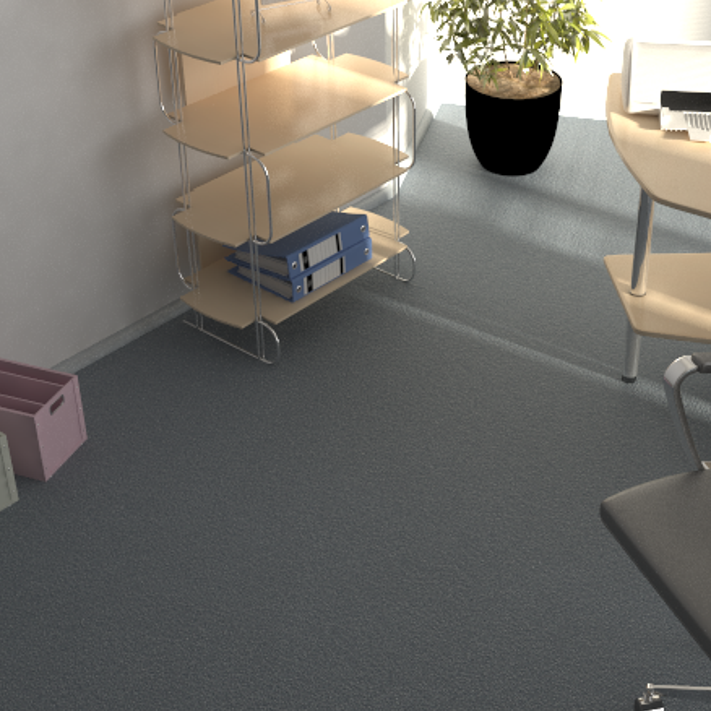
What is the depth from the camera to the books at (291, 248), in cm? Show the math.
Edge pixels: (235, 264), (367, 216)
Actual size across the line of sight ≈ 39.6 cm
Size in pixels = √((367 − 235)² + (264 − 216)²) = 140 px
Focal length ≈ 1440 px
Distance = focal length × actual size ÷ size in pixels = 1440 × 39.6 ÷ 140 = 407.3 cm
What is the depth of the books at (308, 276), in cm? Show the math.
Edge pixels: (230, 271), (371, 247)
Actual size across the line of sight ≈ 40.6 cm
Size in pixels = √((371 − 230)² + (271 − 247)²) = 143 px
Distance = focal length × actual size ÷ size in pixels = 1440 × 40.6 ÷ 143 = 408.8 cm
